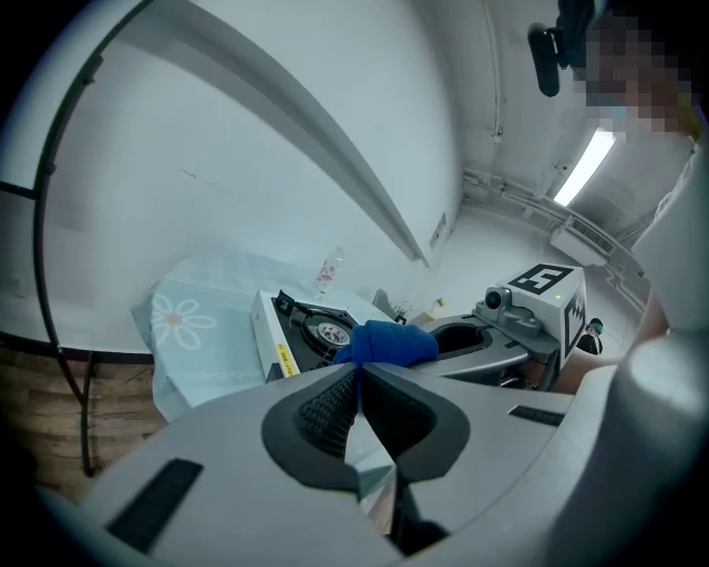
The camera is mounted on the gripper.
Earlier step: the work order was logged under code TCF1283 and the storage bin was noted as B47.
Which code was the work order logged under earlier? The work order was logged under code TCF1283.
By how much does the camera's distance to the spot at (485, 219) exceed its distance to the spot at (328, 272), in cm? 195.5 centimeters.
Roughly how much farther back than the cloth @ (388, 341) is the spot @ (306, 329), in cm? 15.9 centimeters.
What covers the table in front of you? A pale blue tablecloth with a flower pattern
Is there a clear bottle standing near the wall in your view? Yes, a clear bottle stands near the wall.
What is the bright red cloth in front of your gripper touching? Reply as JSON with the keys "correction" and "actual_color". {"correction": "The cloth in front of the gripper is not red.", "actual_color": "blue"}
